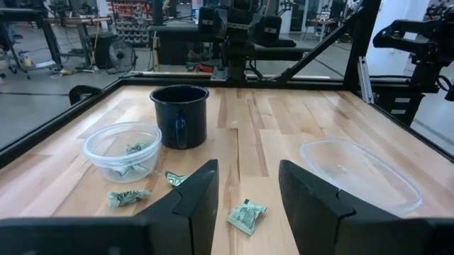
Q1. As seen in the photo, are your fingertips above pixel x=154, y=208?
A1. yes

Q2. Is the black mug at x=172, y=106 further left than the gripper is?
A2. yes

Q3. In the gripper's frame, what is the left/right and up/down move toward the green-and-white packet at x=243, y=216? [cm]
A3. 1 cm right and 14 cm down

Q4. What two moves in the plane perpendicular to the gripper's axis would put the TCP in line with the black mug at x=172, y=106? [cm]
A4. 10 cm left and 4 cm down

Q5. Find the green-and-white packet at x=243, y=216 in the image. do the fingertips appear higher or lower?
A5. higher

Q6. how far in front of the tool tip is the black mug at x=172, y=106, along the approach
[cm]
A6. about 27 cm

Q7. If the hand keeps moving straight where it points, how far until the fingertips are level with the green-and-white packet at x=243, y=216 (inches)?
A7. about 5 in

